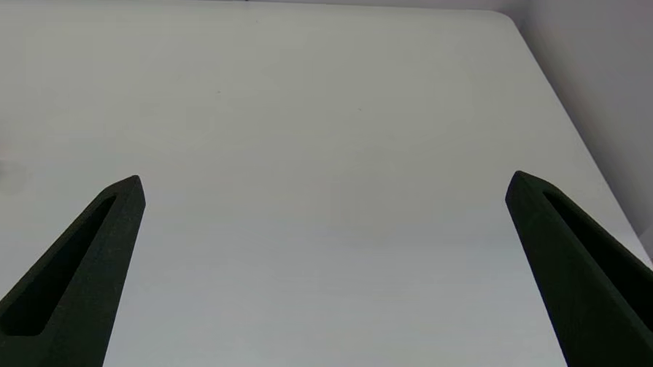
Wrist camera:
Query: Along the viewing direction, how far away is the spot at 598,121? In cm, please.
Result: The depth is 52.4 cm.
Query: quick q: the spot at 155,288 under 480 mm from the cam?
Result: Yep.
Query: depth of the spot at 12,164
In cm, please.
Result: The spot at 12,164 sits about 41.3 cm away.
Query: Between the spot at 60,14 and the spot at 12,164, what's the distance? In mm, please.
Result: About 322 mm.
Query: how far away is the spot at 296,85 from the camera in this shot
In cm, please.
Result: I'd estimate 54.2 cm.
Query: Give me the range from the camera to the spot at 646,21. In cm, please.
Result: That's 46.8 cm.
